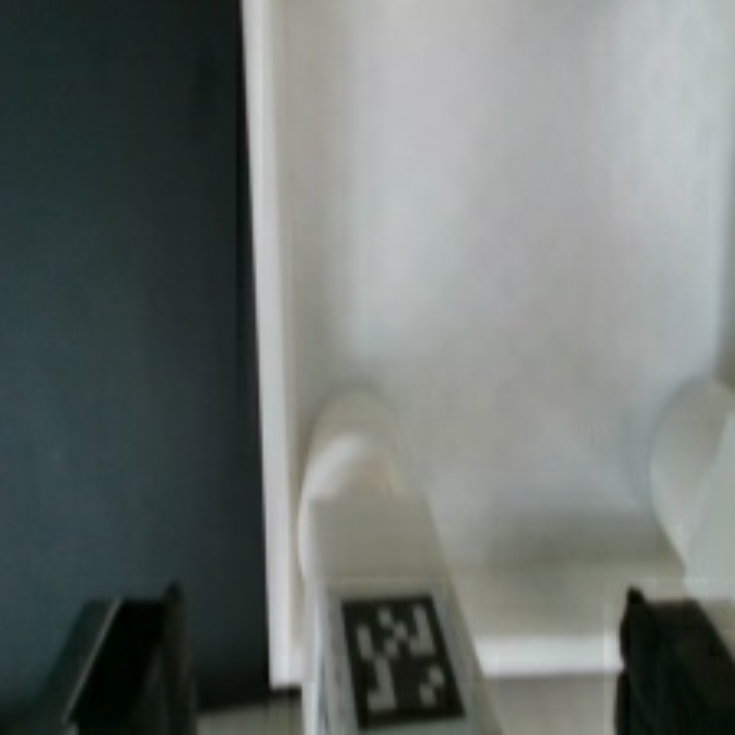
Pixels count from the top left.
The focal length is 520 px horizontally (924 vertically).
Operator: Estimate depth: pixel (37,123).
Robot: That's 15.5cm.
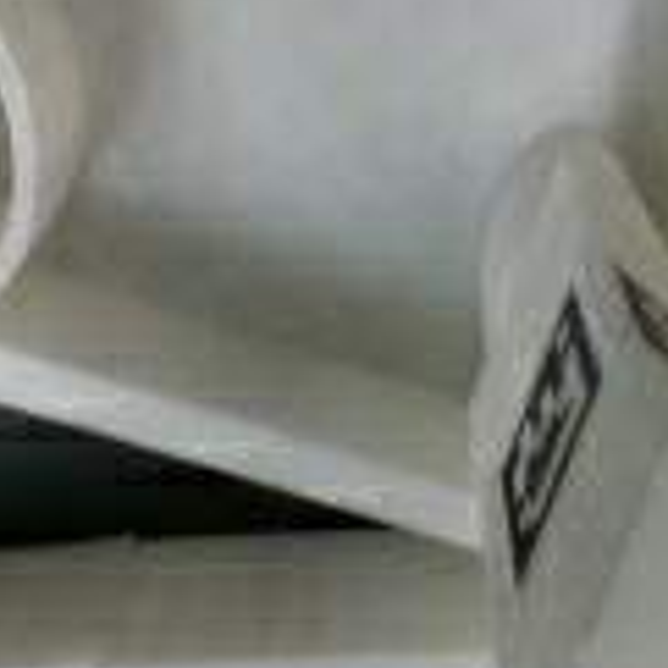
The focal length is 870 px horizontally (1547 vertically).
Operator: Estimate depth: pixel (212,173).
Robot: That's 17.9cm.
